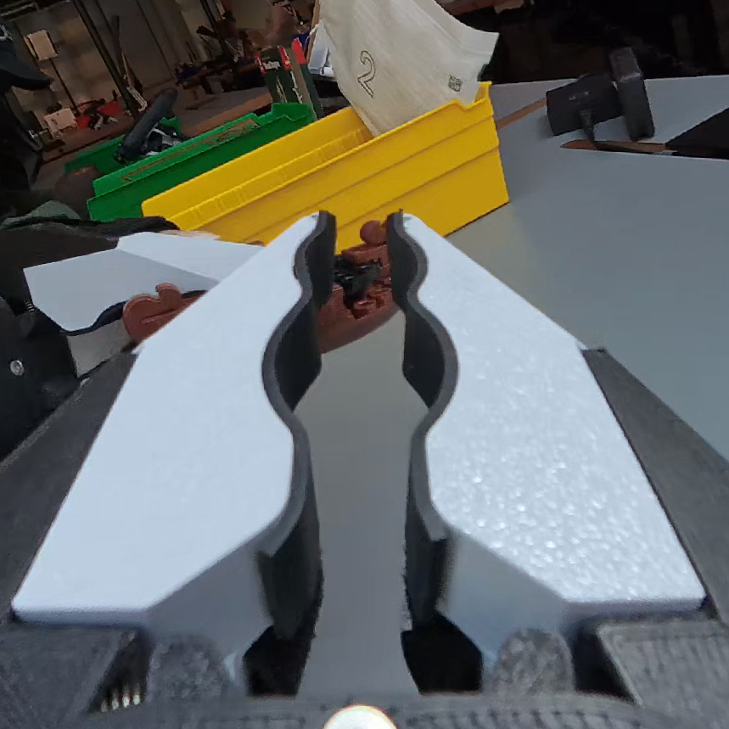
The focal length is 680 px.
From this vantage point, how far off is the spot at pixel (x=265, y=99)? 179.3 centimeters
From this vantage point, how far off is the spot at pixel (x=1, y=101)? 112.4 centimeters
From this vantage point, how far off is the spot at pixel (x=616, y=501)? 7.6 centimeters
